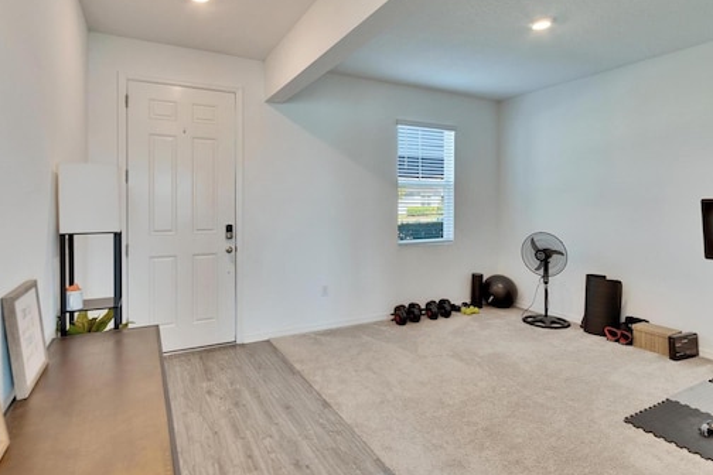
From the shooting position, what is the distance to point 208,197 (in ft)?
12.5

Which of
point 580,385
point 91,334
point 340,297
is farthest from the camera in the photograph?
point 340,297

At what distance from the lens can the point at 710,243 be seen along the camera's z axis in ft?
7.63

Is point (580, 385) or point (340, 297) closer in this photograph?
point (580, 385)

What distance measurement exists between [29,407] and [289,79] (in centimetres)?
268

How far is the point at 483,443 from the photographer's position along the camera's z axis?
7.75ft

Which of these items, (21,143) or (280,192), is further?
(280,192)

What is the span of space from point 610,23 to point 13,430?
3.97m

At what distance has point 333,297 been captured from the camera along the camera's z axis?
447cm

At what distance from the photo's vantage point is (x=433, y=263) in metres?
5.10

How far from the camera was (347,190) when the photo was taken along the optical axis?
176 inches

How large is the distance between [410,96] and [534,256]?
2.28 m

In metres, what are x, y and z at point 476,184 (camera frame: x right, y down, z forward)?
(1.53, -0.69, 5.36)

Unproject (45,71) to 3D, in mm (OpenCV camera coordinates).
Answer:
(-1356, -729, 1826)

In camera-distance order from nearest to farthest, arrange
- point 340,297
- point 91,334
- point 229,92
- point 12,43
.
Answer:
point 12,43 < point 91,334 < point 229,92 < point 340,297

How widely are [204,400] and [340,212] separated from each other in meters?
2.23

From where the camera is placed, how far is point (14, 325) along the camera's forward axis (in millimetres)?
1342

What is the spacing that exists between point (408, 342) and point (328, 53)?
8.62ft

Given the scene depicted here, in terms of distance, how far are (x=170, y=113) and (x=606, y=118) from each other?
421 centimetres

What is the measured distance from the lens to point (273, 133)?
403 cm

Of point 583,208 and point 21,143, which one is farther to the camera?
point 583,208

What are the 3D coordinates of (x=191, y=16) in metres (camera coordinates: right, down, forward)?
(-1.19, -1.61, 2.99)

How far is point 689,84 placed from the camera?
11.7 feet
